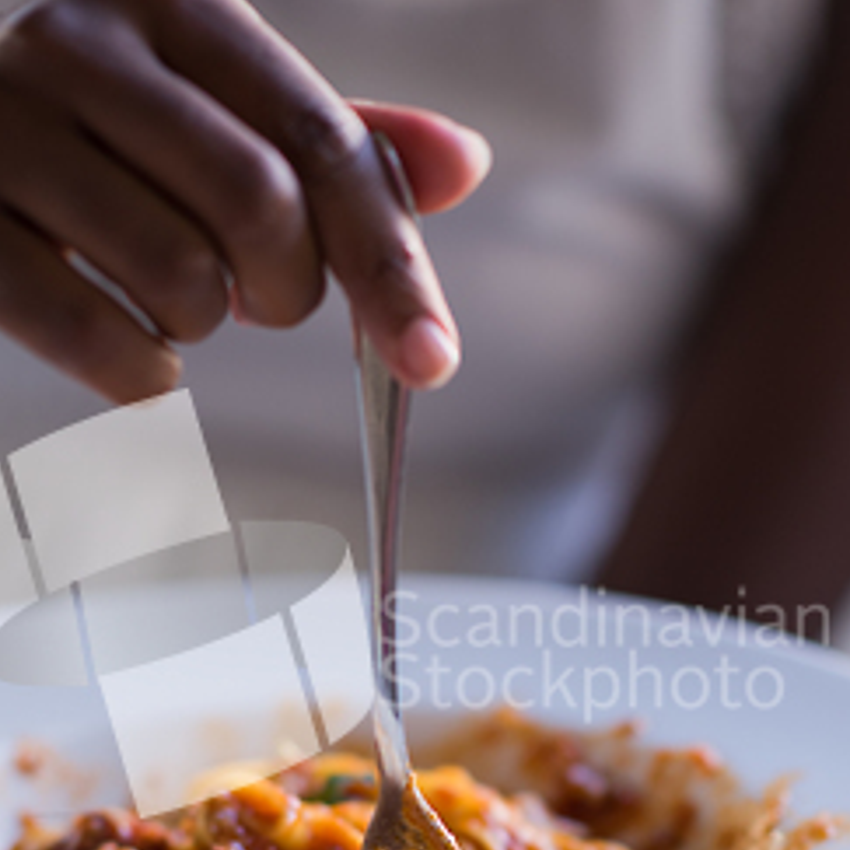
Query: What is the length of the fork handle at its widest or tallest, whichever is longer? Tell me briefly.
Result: It's about 12.4 centimetres long.
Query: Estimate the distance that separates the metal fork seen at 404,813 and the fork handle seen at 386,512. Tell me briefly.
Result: Estimated: 7.1 centimetres.
